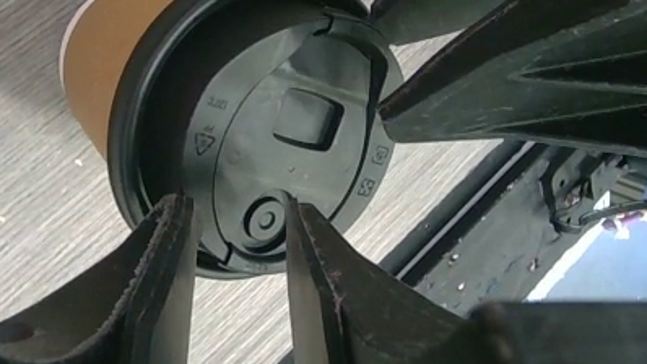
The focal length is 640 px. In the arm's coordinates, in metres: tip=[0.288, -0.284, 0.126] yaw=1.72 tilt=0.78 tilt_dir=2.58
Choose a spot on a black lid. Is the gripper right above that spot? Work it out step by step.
Black lid: pixel (259, 119)
Where the gripper would land: (219, 196)
Gap right in the image: about 0.010 m
Gap up in the image: about 0.018 m
Image right, in the arm's axes = (cos(yaw), sin(yaw)) = (cos(1.72), sin(1.72)) = (-0.149, 0.989)
Image up, in the arm's axes = (-sin(yaw), cos(yaw)) = (-0.989, -0.149)
Move = gap right * image right + gap up * image up = 0.010 * (-0.149, 0.989) + 0.018 * (-0.989, -0.149) = (-0.019, 0.007) m
New position = tip + move = (0.288, -0.284) + (-0.019, 0.007) = (0.269, -0.277) m
Distance to move = sqrt((-0.019)^2 + 0.007^2) = 0.02025 m
Lined up (within 0.02 m)? 0.02025 >= 0.02, so no
